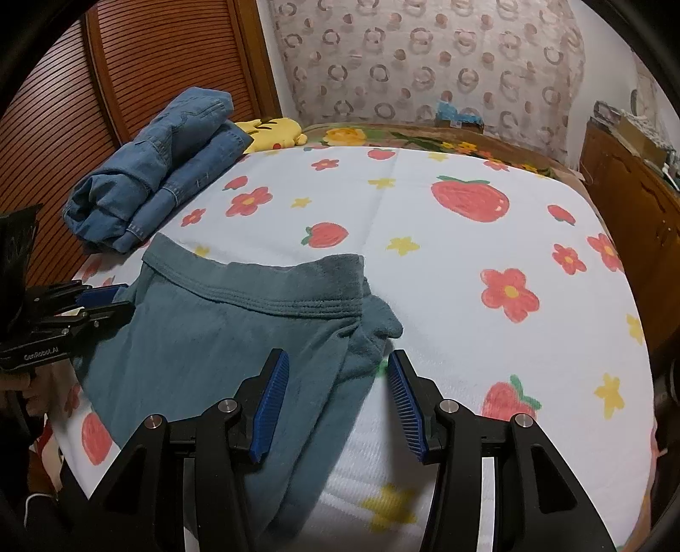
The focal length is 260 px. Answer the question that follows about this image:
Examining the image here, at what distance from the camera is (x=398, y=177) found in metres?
0.258

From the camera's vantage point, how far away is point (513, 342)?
0.126m

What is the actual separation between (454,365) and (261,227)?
0.673 feet

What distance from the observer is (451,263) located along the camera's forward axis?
169 mm

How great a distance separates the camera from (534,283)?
0.148 meters

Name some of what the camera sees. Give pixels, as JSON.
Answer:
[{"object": "patterned curtain", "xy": [425, 63]}]

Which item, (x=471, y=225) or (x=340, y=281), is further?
(x=471, y=225)

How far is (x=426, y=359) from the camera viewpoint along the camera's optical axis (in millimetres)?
131

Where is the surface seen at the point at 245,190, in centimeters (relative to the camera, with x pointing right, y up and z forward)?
(-11.5, 13.0, 30.6)

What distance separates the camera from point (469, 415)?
71 millimetres

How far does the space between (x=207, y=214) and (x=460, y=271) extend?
10.90 inches

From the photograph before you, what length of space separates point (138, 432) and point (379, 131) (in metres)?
1.340

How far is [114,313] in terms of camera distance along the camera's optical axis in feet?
0.532

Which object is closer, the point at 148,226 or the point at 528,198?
the point at 528,198

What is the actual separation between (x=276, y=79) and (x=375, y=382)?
2.314 metres

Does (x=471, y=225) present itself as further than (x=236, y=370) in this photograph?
Yes

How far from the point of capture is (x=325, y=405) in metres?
0.120

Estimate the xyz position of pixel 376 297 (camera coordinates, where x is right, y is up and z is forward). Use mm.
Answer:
(23, -2, 153)
